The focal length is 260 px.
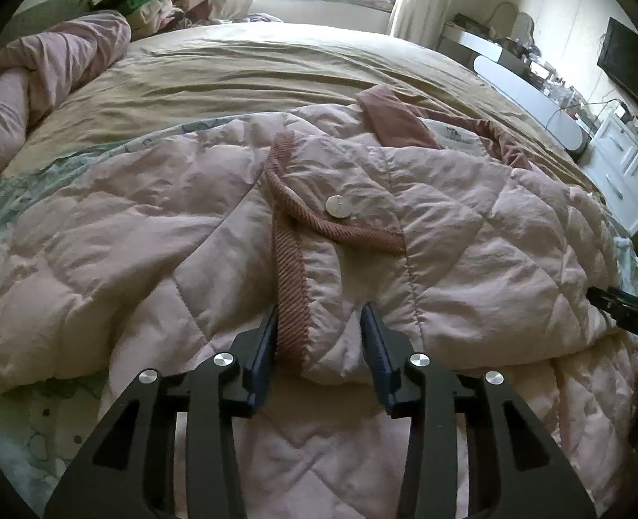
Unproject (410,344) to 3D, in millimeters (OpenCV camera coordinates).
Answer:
(34, 32, 88)

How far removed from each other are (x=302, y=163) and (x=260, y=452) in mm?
143

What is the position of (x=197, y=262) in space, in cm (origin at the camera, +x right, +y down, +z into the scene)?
(-6.0, 0.2, 11.7)

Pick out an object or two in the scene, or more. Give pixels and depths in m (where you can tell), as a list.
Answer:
- rolled pink duvet (36, 87)
- ribbed dusty-pink cuff (293, 293): 0.103 m
- tan bedspread (245, 76): 0.328 m
- silver snap button (338, 207): 0.126 m
- pale pink quilted coat (466, 242): 0.121 m

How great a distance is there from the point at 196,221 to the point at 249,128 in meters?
0.103

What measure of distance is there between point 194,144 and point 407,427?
0.223 meters

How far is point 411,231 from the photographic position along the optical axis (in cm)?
12.4

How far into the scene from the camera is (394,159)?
0.494ft

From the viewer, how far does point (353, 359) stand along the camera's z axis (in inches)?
3.80

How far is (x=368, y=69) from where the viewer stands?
400mm

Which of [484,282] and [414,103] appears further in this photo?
[414,103]

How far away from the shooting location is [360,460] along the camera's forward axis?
0.269 feet

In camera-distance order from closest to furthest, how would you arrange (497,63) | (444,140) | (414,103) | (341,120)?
(341,120) → (444,140) → (414,103) → (497,63)

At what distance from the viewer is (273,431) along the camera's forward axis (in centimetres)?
8.6

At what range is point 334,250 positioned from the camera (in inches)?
4.62

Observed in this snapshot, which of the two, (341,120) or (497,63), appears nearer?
(341,120)

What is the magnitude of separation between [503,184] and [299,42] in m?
0.679

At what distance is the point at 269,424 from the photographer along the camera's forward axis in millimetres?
88
